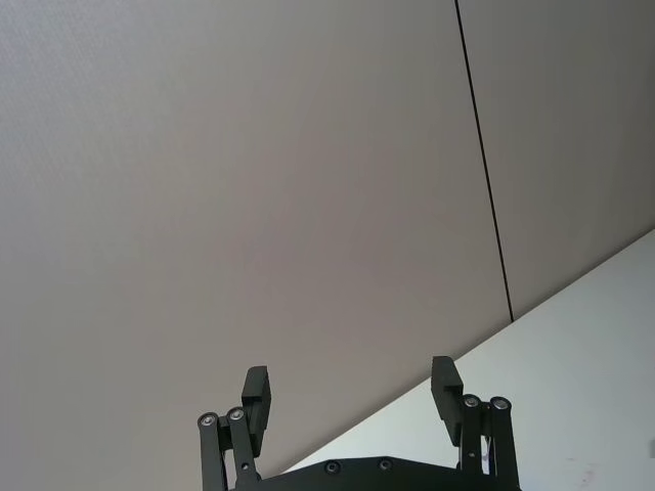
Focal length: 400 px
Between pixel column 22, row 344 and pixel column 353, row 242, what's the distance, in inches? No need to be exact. approximately 11 in
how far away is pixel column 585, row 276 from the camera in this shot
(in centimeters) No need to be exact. approximately 55 cm
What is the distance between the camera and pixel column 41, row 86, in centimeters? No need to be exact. approximately 28 cm
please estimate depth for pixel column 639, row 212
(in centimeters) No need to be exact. approximately 60 cm
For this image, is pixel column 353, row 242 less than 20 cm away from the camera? nope
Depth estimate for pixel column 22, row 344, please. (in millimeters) approximately 292 mm
